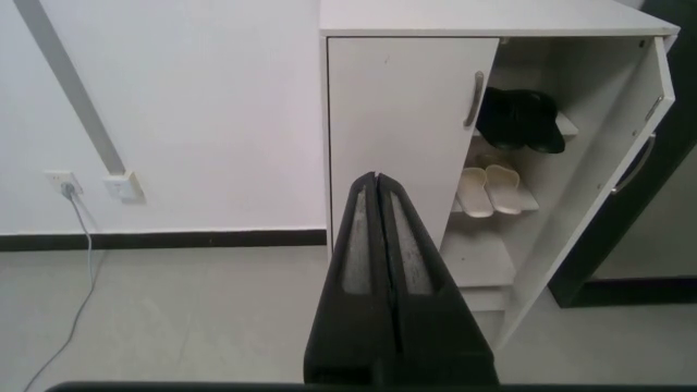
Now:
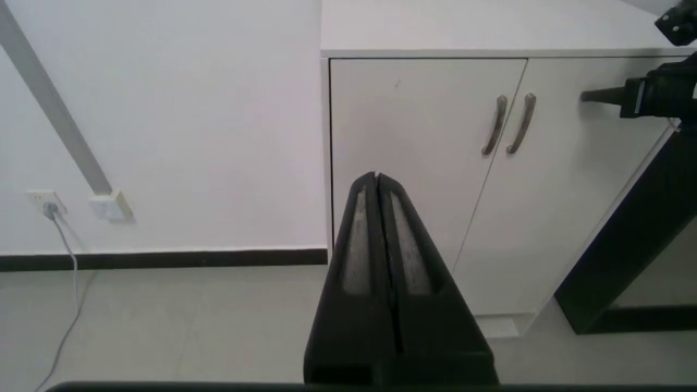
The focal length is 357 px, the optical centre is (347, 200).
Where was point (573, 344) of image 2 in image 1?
[558, 319]
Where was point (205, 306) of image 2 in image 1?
[211, 282]
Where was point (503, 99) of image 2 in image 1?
[480, 75]
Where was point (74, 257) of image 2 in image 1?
[89, 236]
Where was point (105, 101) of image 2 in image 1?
[122, 86]
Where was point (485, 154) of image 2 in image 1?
[466, 125]
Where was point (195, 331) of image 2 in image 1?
[202, 305]
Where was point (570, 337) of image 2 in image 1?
[554, 310]
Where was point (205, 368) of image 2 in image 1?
[212, 338]
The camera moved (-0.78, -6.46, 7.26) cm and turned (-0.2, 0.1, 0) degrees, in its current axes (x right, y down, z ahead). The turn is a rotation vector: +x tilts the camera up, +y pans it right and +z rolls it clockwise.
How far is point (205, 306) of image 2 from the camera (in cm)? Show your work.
Same point in image 1: (211, 282)
Lens distortion: small
Without the rotation = (211, 282) rotated by (0.2, -0.1, 0) degrees = (210, 281)
Parallax in y = 281 - 306 = -25 px
Pixels from centre = 281 - 200 = 81 px
Depth = (focal length * move down - pixels from centre * move ahead) / parallax = (357 * (-6.46) - 81 * 7.26) / (-25) = (-2306.22 - 588.06) / (-25) = -2894.28 / (-25) = 115.8 cm
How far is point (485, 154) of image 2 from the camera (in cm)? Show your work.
Same point in image 1: (466, 125)
Lens distortion: small
Without the rotation = (466, 125) rotated by (0.2, -0.1, 0) degrees = (465, 124)
Parallax in y = 124 - 154 = -30 px
Pixels from centre = 124 - 200 = -76 px
Depth = (focal length * move down - pixels from centre * move ahead) / parallax = (357 * (-6.46) - (-76) * 7.26) / (-30) = (-2306.22 - (-551.76)) / (-30) = -1754.46 / (-30) = 58.5 cm
